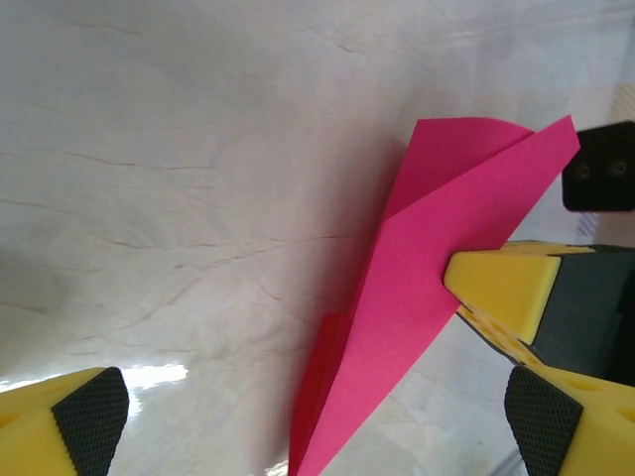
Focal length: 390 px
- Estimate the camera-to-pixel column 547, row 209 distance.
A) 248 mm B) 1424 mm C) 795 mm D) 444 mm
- D
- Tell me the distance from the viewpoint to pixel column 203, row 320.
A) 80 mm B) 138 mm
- B
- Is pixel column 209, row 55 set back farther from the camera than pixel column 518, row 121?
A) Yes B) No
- B
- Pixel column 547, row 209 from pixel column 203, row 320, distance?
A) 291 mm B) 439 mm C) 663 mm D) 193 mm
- B
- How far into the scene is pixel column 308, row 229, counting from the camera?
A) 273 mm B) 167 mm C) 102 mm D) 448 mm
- B
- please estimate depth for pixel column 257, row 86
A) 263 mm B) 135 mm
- B
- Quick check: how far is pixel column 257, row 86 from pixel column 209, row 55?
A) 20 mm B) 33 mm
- A
